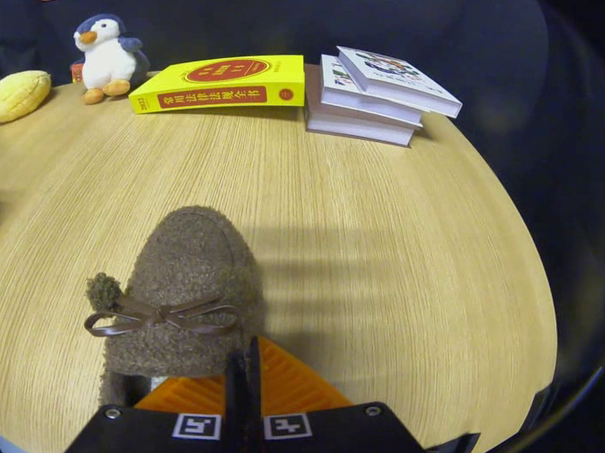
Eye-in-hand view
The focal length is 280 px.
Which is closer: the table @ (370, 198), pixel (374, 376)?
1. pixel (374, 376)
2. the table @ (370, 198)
1
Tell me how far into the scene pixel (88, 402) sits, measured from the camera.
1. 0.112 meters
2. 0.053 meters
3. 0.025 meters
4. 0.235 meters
1
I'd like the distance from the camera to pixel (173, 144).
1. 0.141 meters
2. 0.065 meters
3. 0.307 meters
3
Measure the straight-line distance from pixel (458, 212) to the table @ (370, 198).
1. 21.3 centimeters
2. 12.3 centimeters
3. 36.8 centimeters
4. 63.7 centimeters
2
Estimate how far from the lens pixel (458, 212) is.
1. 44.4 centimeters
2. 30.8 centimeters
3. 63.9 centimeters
2
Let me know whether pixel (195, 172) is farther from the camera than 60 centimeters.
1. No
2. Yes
1
